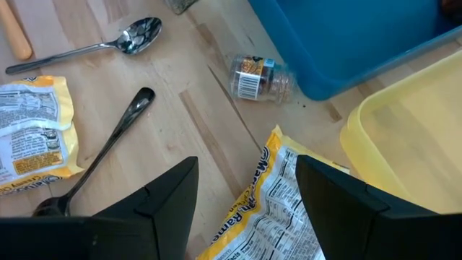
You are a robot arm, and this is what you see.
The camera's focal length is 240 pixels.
<question>On screen, must the yellow ramen packet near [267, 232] move down or up to reach the small jar?
1. down
2. up</question>
<answer>2. up</answer>
<question>in the image, relative to the small jar, is the yellow tray near [401, 133] left or right?
1. left
2. right</question>
<answer>2. right</answer>
<question>In this image, would the yellow ramen packet be right or left of the yellow tray near [401, 133]?
1. right
2. left</question>
<answer>2. left</answer>
<question>For the yellow ramen packet to reach the yellow tray near [401, 133], which vertical direction in the image does it need to move?
1. down
2. up</question>
<answer>2. up</answer>
